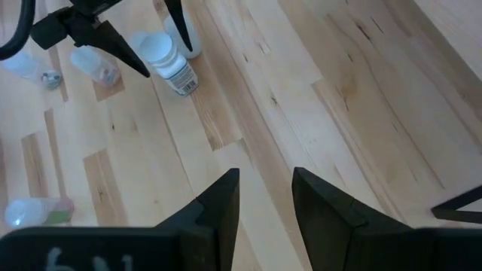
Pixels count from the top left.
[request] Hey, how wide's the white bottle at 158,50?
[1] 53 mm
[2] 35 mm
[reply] 2
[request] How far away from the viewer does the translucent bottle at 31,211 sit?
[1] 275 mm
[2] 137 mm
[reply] 1
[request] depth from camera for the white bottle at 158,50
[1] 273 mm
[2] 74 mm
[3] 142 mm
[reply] 1
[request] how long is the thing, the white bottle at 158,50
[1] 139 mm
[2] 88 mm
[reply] 2
